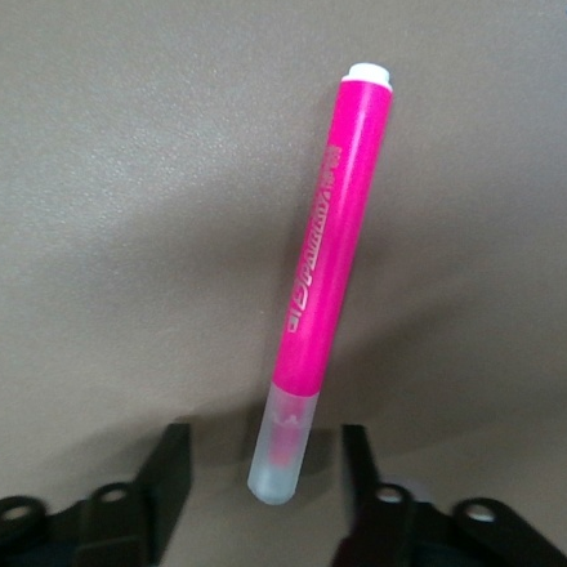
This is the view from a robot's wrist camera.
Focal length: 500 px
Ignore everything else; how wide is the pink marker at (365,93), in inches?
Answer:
about 0.5 in
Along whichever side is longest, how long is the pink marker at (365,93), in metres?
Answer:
about 0.121 m
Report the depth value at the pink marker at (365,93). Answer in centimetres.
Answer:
about 12.2 cm
